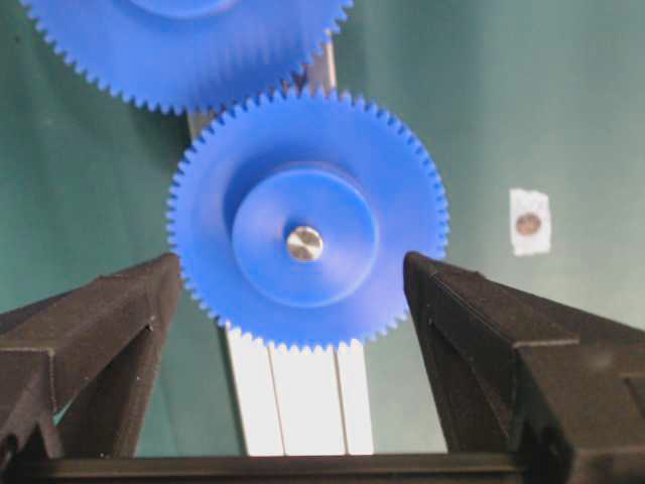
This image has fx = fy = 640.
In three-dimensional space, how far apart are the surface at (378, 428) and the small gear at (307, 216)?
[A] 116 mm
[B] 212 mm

[B]

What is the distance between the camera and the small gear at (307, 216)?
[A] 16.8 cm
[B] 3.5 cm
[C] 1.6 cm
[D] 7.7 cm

[A]

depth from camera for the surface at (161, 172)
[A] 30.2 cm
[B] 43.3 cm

[A]

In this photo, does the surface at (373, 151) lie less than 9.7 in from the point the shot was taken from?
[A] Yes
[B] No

[A]

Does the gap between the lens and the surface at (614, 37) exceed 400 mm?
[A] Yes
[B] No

[B]

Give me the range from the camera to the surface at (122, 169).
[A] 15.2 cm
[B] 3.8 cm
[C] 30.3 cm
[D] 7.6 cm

[C]

